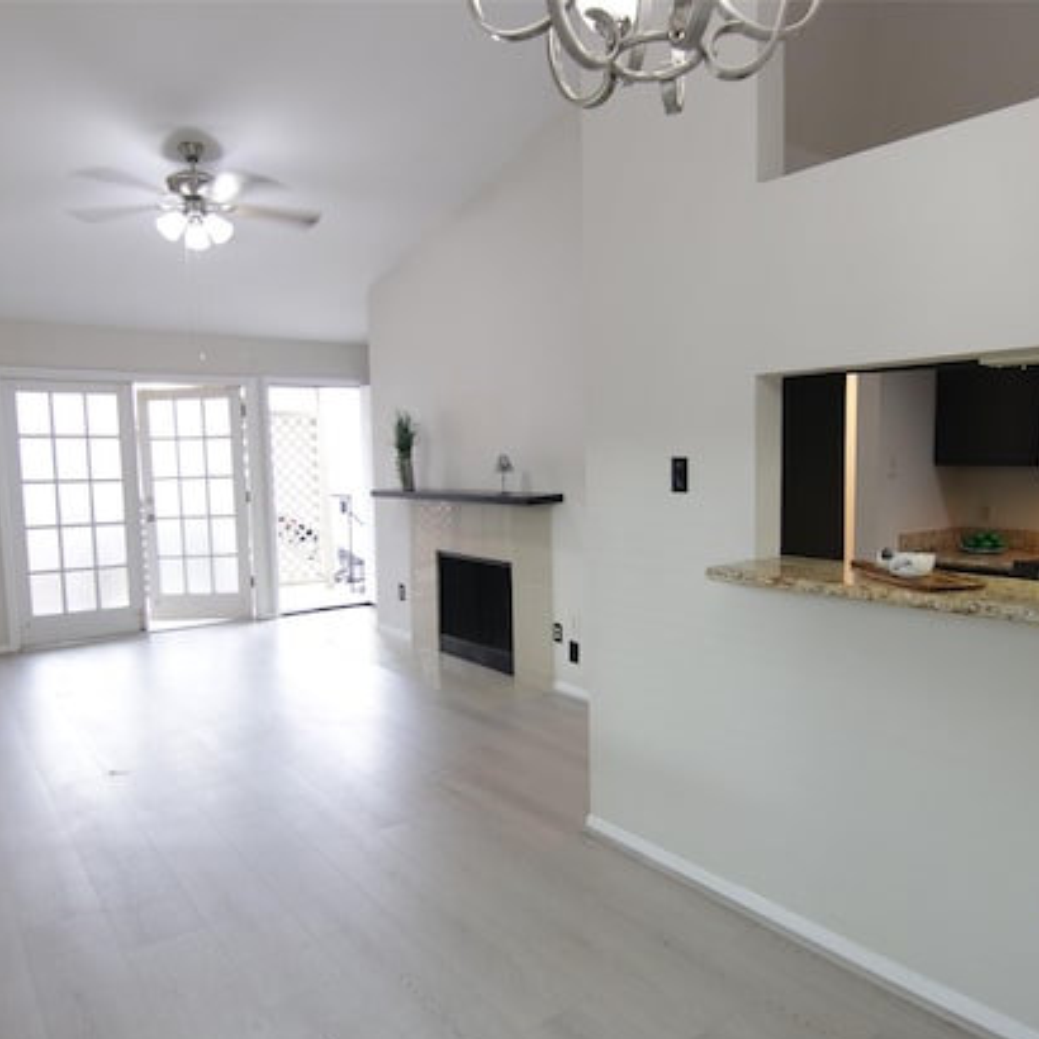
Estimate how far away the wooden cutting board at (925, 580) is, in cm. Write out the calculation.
Edges: (852, 569), (982, 588)
True span ≈ 32.0 cm
Span in pixels = √((982 - 852)² + (588 - 569)²) = 131 px
Focal length ≈ 820 px
Depth = focal length × true span / span in pixels = 820 × 32.0 / 131 = 200.3 cm
